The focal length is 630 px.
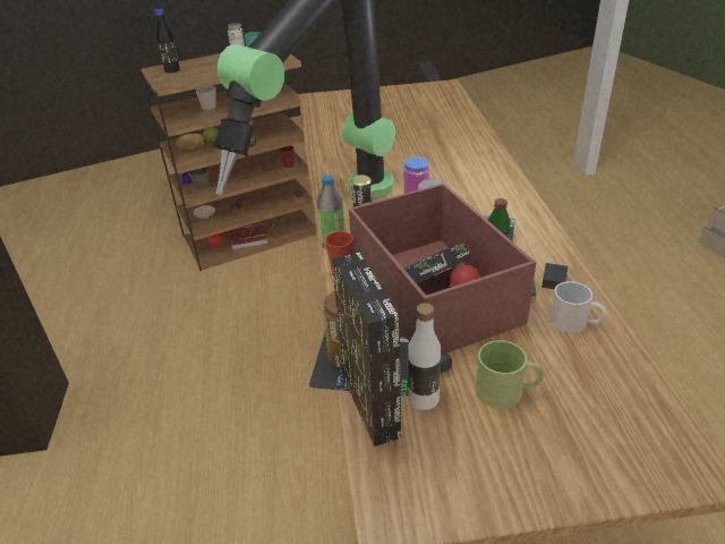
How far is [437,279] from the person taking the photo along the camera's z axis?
1546 millimetres

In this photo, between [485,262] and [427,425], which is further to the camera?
[485,262]

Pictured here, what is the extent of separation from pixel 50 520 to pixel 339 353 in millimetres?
1182

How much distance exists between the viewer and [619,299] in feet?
8.316

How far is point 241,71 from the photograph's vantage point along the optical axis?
139.0 cm

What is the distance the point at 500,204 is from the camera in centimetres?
148.8

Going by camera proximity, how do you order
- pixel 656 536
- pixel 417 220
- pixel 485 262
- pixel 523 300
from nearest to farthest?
pixel 523 300 → pixel 485 262 → pixel 417 220 → pixel 656 536

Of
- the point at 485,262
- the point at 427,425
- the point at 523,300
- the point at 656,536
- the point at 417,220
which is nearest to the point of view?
the point at 427,425

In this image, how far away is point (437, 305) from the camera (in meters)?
1.253

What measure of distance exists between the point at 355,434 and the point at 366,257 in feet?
1.490

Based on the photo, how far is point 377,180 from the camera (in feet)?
6.139

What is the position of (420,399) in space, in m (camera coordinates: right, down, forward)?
(0.111, 0.243, 1.209)

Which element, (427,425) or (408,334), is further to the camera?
(408,334)

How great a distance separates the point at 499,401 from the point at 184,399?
1.357 m

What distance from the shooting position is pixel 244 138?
4.691 ft

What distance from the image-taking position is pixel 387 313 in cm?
99.9

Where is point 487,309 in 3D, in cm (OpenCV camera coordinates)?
(26.2, 7.9, 132.4)

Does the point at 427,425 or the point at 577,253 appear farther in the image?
the point at 577,253

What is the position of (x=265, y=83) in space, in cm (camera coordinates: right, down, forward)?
(-21.7, -42.2, 141.8)

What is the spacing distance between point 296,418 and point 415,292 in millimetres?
1024

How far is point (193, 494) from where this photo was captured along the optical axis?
190.9cm

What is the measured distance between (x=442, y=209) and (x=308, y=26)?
0.545 metres

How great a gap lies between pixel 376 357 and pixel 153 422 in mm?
1380
